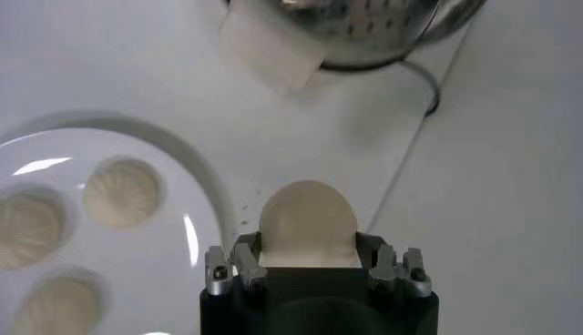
distant one of the point at 49,308, the point at 276,291: the point at 49,308
the point at 42,288 / the point at 182,276 distance: 15.7 cm
camera depth of the point at 112,166: 37.3 cm
Euclidean distance the point at 276,291 to the point at 243,116: 32.0 cm
